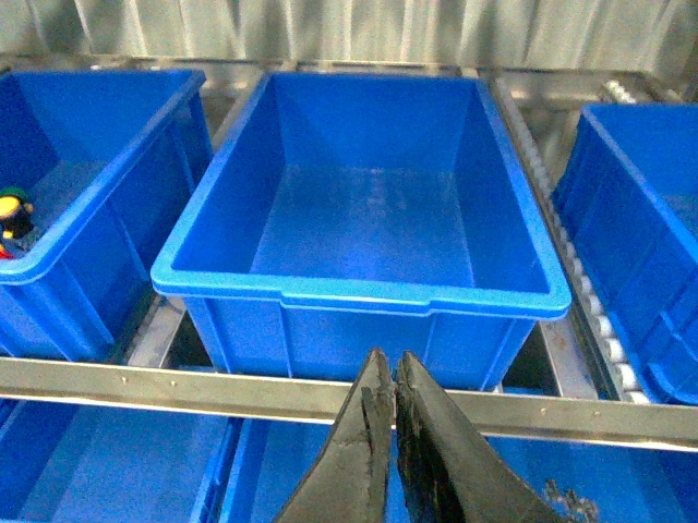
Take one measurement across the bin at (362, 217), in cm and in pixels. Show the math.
Real size ≈ 35.1 cm
Edges: (183, 215), (548, 238)
Size in pixels = √((548 − 183)² + (238 − 215)²) = 366 px
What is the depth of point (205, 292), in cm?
36.0
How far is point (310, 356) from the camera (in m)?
0.436
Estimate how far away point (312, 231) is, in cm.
67.3
